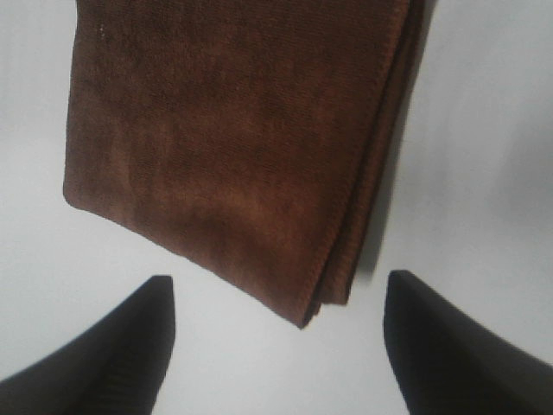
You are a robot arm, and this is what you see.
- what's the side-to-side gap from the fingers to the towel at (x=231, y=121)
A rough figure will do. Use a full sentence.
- Laterally, the towel at (x=231, y=121) lies away from the gripper tips by 20 millimetres to the left.
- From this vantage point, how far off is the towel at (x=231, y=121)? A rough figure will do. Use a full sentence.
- The image puts the towel at (x=231, y=121) at a depth of 212 millimetres.
